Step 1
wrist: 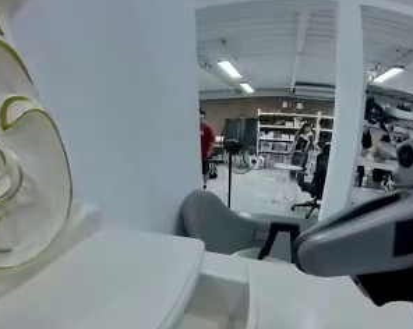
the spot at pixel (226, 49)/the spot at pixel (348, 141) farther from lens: spot at pixel (226, 49)
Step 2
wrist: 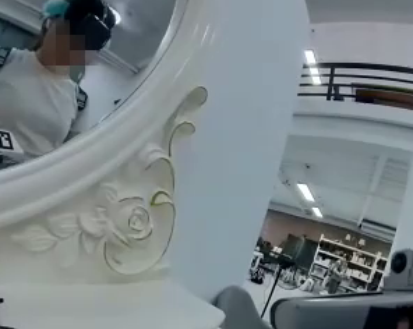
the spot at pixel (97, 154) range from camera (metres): 0.2
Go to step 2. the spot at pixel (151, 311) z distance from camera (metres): 0.2
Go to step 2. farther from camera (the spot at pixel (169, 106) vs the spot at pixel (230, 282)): spot at pixel (230, 282)
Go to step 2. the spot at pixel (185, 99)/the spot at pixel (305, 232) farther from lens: spot at pixel (305, 232)
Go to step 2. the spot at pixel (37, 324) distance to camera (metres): 0.1
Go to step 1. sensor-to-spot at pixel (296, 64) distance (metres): 4.0
